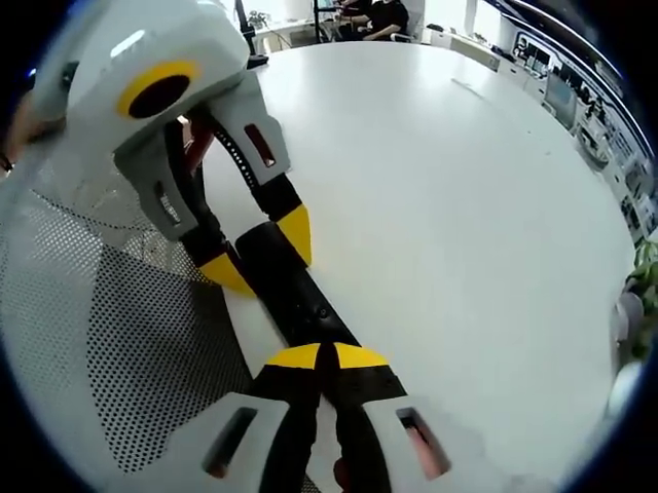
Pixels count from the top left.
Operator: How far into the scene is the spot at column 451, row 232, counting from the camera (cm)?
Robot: approximately 17.4 cm
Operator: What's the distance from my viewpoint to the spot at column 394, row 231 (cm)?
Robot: approximately 17.9 cm
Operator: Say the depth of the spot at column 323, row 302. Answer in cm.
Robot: approximately 14.7 cm
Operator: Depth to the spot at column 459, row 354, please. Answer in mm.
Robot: approximately 129 mm
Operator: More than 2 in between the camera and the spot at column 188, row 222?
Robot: yes
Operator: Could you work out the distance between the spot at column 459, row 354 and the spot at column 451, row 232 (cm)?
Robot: approximately 10.7 cm
